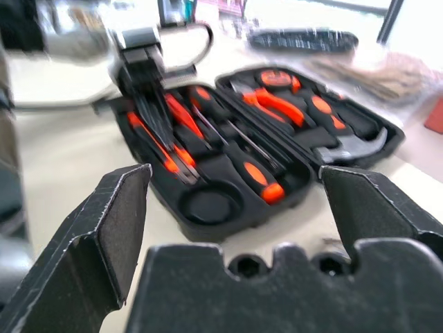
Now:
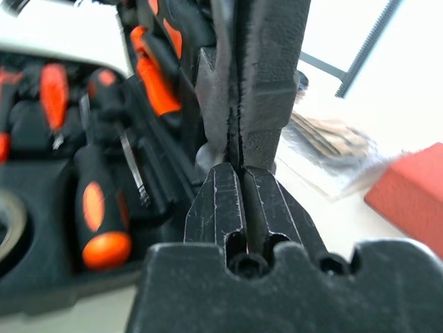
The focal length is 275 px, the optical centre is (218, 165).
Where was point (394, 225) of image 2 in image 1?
out of view
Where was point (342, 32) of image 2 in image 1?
out of view
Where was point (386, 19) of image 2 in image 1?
out of view
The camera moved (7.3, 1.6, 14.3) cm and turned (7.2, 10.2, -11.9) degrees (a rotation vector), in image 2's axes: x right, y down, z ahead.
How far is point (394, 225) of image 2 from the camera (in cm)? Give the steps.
Match in image 1: out of view, so can't triangulate
Depth by eye ≈ 27.1 cm
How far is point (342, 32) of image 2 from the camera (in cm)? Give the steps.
Match in image 1: out of view, so can't triangulate
Depth by eye ≈ 83.1 cm
